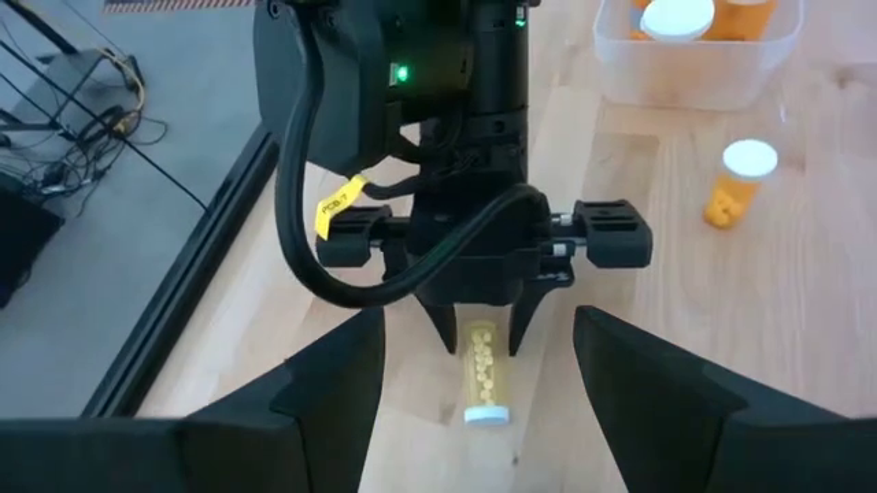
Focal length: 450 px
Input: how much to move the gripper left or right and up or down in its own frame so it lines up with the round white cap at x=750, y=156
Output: right by 0.162 m and up by 0.021 m
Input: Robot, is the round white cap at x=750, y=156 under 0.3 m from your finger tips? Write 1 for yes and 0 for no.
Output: 1
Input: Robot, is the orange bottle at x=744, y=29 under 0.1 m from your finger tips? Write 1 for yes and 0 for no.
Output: 0
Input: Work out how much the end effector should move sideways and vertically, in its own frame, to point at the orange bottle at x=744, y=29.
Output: right by 0.203 m and up by 0.097 m
